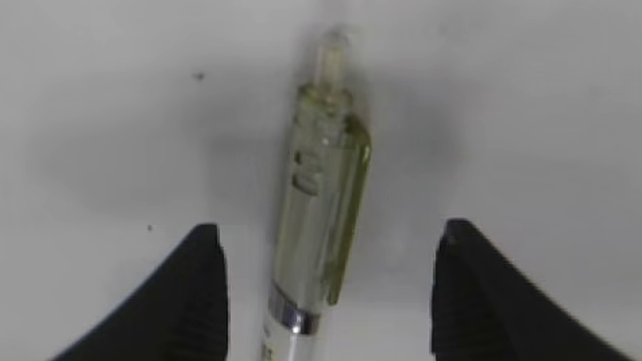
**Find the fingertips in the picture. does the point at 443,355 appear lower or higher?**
lower

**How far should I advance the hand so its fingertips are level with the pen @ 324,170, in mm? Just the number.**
10

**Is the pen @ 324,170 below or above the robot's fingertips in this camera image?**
above

